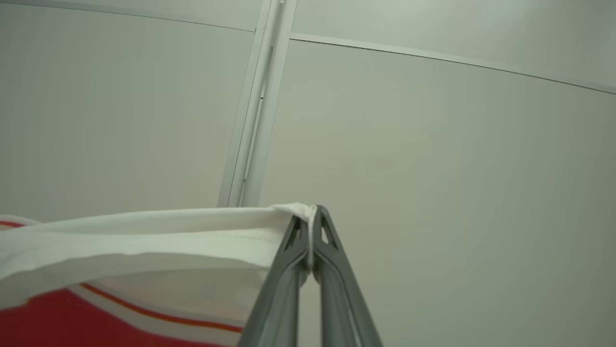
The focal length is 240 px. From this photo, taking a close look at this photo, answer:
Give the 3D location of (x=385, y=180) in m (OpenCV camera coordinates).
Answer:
(0.096, 0.008, 0.288)

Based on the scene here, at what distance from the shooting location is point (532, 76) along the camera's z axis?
0.378 m

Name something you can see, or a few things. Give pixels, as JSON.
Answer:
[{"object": "vertical metal post", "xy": [255, 106]}]

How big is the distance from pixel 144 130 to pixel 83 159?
0.069 meters

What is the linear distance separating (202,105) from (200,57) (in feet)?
0.253

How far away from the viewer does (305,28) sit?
378 mm

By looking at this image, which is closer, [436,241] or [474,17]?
[436,241]

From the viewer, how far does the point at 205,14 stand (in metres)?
0.343

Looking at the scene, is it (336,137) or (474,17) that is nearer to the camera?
(336,137)

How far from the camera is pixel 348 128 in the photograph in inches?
12.14

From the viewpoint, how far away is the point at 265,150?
0.343m

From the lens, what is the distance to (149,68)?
0.287 meters

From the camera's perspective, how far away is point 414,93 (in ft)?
1.096

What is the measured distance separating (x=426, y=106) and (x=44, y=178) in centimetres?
48.1

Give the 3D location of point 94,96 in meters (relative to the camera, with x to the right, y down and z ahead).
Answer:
(-0.251, -0.093, 0.273)

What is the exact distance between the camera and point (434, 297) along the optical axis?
0.925 feet

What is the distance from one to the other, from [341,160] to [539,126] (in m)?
0.344
